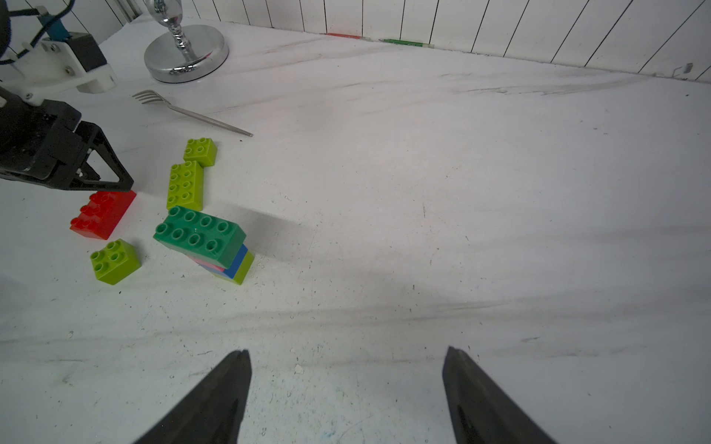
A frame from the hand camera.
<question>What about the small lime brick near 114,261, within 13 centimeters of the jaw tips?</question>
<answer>no</answer>
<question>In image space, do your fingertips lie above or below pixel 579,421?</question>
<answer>above</answer>
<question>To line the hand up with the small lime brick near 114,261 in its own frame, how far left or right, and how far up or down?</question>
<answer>23.9 centimeters left, then 5.9 centimeters down</answer>
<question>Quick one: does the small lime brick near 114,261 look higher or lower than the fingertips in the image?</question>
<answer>higher</answer>
